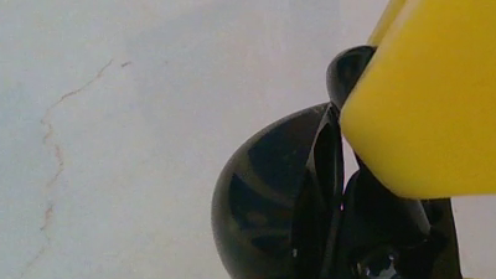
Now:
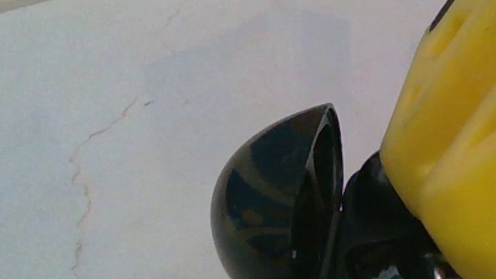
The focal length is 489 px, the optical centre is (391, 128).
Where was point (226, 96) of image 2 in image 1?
[208, 56]
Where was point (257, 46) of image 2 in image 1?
[241, 8]
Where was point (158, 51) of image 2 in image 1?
[136, 13]
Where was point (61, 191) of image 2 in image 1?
[31, 151]
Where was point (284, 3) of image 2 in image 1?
out of view
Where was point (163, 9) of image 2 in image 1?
out of view
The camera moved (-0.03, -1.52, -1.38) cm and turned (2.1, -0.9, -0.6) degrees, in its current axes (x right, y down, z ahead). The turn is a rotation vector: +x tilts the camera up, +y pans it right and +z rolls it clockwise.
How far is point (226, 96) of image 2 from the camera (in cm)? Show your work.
In image 1: (208, 56)
Lens distortion: small
Without the rotation = (208, 56) rotated by (-2.1, 0.9, 0.6) degrees = (218, 73)
Disparity in y = 73 - 96 = -23 px
Pixels from centre = 73 - 128 = -55 px
Depth = (focal length × move down - pixels from centre × move ahead) / disparity = (489 × (-1.52) - (-55) × (-1.38)) / (-23) = (-743.28 - 75.9) / (-23) = -819.18 / (-23) = 35.6 cm
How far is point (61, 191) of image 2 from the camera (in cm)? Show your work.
In image 1: (31, 151)
Lens distortion: too large to triangulate
Estimated depth ≈ 25.7 cm
